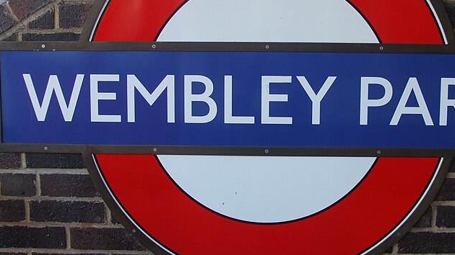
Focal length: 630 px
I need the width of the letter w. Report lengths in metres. 0.14 metres
